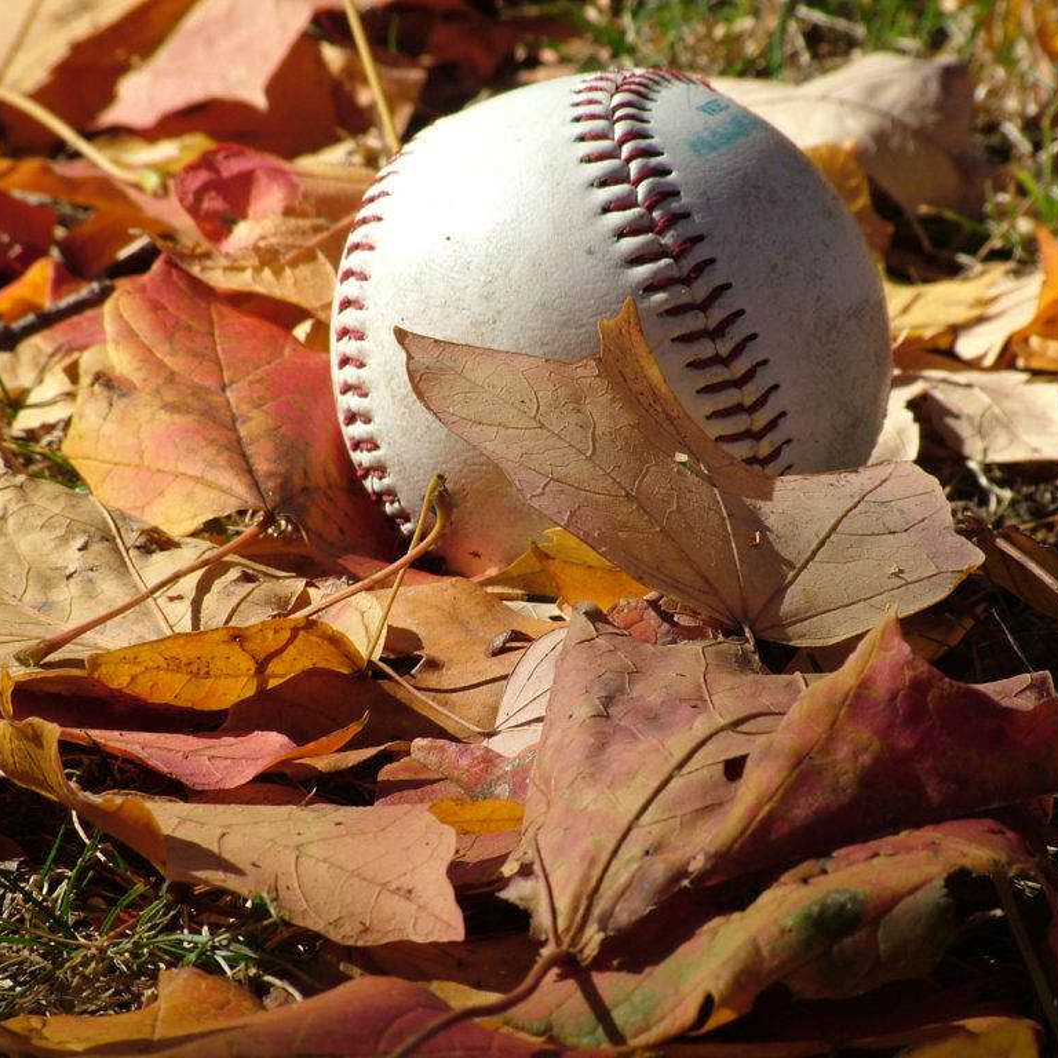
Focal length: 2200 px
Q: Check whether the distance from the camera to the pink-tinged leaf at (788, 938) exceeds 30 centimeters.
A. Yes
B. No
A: B
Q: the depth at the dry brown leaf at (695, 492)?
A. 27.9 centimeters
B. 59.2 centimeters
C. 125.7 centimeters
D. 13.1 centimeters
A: A
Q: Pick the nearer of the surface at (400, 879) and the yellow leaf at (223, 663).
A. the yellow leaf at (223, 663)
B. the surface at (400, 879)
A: B
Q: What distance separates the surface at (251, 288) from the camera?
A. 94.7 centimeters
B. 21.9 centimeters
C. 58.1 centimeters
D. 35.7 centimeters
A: D
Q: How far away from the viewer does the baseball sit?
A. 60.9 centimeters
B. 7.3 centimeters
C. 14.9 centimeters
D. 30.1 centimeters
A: D
